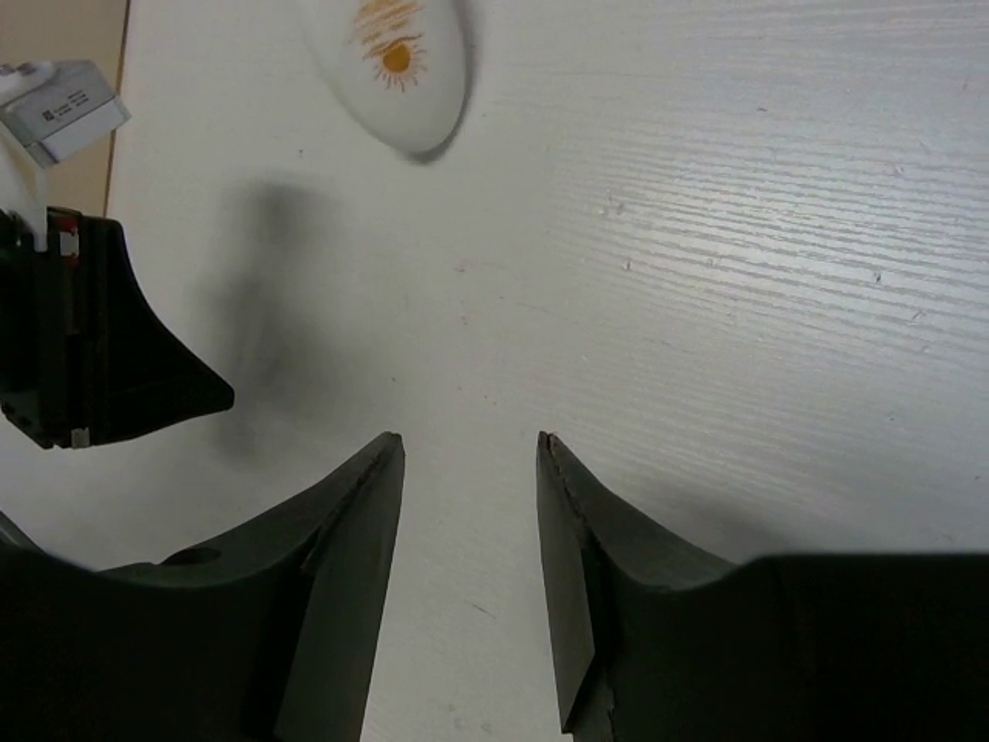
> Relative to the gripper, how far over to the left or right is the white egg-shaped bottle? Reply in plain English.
Roughly 4 centimeters to the left for the white egg-shaped bottle.
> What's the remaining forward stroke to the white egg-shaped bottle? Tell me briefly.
19 centimeters forward.
